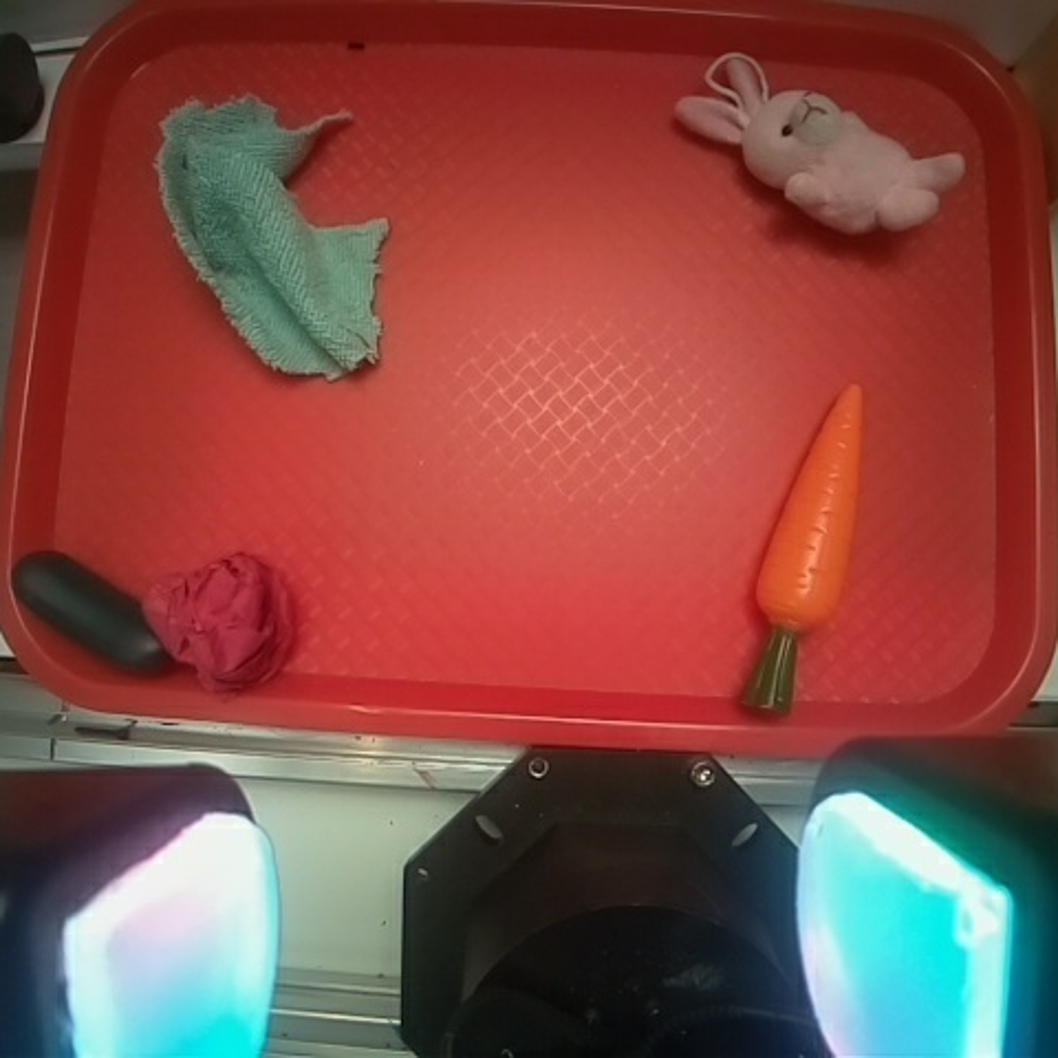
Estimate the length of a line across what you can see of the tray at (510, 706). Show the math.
Physical size: about 42.0 cm
Opposite edges: (12, 378), (1054, 378)
Size in pixels = 1054 - 12 = 1042 px
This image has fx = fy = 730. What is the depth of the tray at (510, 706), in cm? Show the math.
Depth = focal length * physical size / size in pixels = 730 * 42.0 / 1042 = 29.4 cm
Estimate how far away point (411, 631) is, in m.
0.287
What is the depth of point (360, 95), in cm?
30.5
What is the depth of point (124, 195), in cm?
30.5
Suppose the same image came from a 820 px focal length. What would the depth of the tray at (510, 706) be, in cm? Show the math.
Depth = focal length * physical size / size in pixels = 820 * 42.0 / 1042 = 33.1 cm
